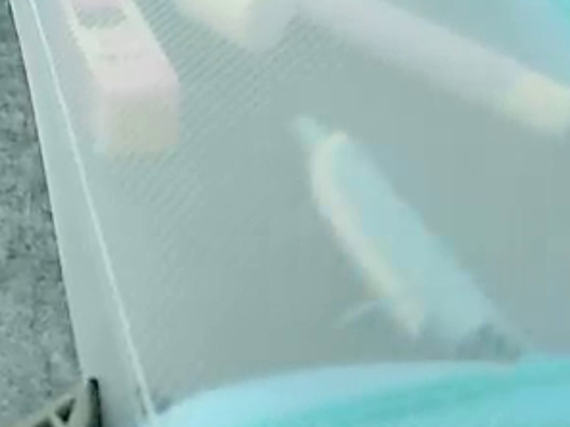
How far away does the eraser at <114, 56> sit from the point where this was shot, in cm? Number only. 20.8
What's the camera depth reading for the spot at pixel <551, 272>, in cm? Number only. 19.6
The spot at pixel <193, 214> to the eraser at <114, 56>, how far, in cm? Number only. 4.7
Give me the direct distance from the spot at pixel <20, 227> to the spot at pixel <110, 262>. Use cm. Number only. 3.2
Please determine how far apart the spot at pixel <189, 131> and the spot at pixel <447, 85> are. Use cm. Number only. 6.4
